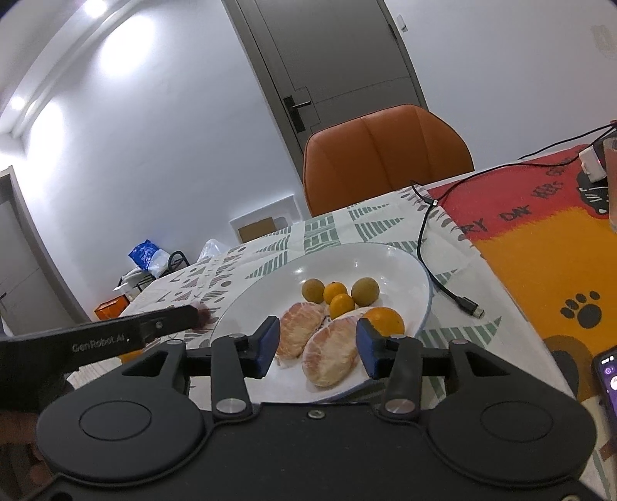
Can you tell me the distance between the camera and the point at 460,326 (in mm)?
204

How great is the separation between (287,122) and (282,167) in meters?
0.278

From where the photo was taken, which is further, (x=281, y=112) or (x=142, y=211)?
(x=142, y=211)

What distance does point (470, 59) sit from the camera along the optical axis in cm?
79.7

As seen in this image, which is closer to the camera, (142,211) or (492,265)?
(492,265)

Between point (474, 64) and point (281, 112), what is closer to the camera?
point (474, 64)

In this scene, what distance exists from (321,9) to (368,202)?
60.15 inches

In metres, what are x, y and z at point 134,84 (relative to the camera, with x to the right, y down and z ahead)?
(-1.238, -1.156, 1.417)

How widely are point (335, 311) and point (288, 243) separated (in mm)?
256

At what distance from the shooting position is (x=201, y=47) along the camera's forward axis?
1.343 meters

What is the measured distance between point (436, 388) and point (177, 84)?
1.983 m

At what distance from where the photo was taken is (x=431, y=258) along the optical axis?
29.7 cm

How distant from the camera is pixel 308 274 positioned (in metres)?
0.324

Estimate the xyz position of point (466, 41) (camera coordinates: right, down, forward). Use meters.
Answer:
(0.565, -0.806, 0.750)

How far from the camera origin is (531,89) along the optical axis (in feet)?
1.862

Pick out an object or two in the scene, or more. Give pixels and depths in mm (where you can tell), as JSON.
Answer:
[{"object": "black cable", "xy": [420, 247]}, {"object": "larger orange", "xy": [386, 322], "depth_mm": 191}]

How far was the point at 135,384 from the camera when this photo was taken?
2.23 inches

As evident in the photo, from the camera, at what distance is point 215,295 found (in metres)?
0.421
